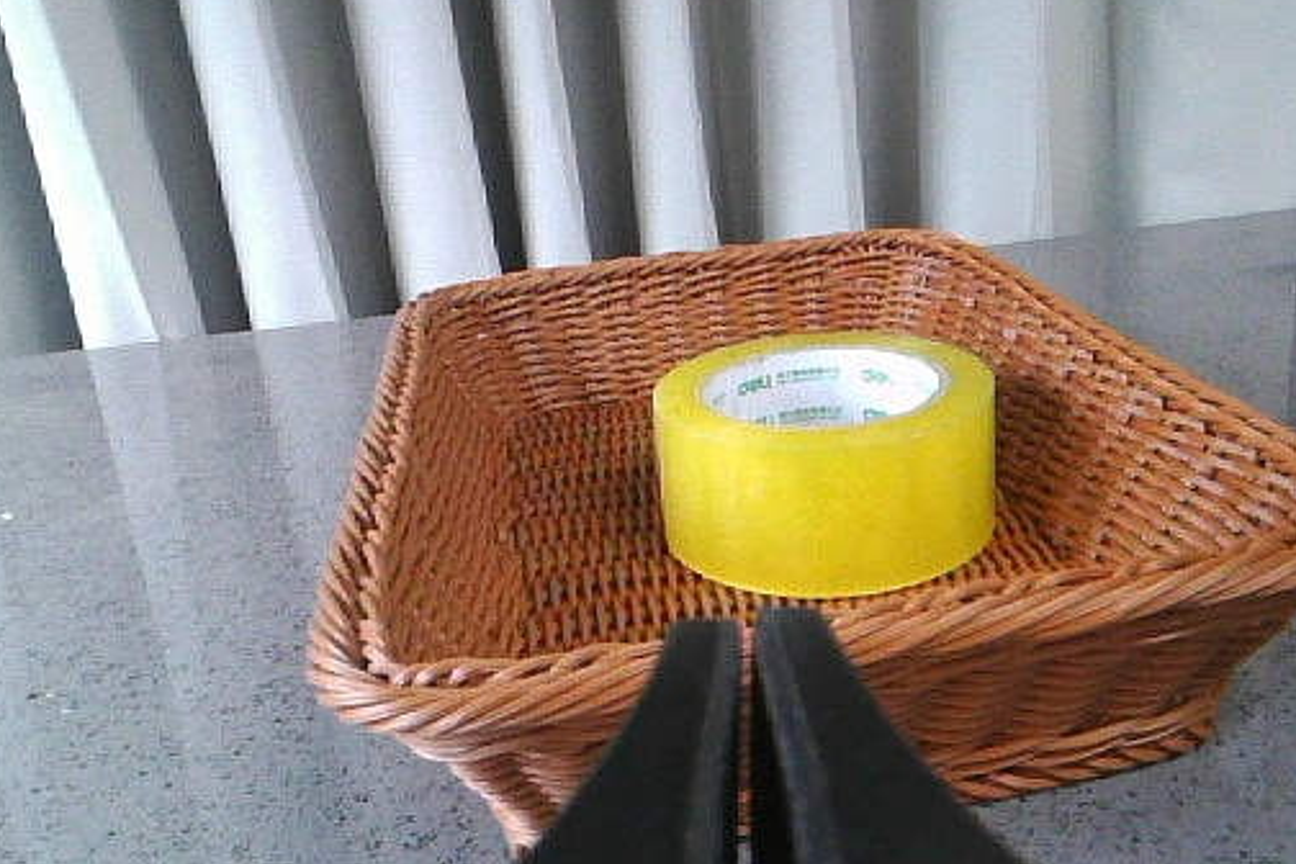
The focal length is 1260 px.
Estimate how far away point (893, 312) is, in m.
0.56
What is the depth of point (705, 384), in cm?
41.0
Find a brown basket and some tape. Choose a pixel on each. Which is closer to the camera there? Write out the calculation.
Brown basket: pixel (456, 669), depth ≈ 23.8 cm
Tape: pixel (824, 466), depth ≈ 35.5 cm
Depths: 23.8 < 35.5
Closer to the camera: brown basket
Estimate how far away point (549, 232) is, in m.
0.76
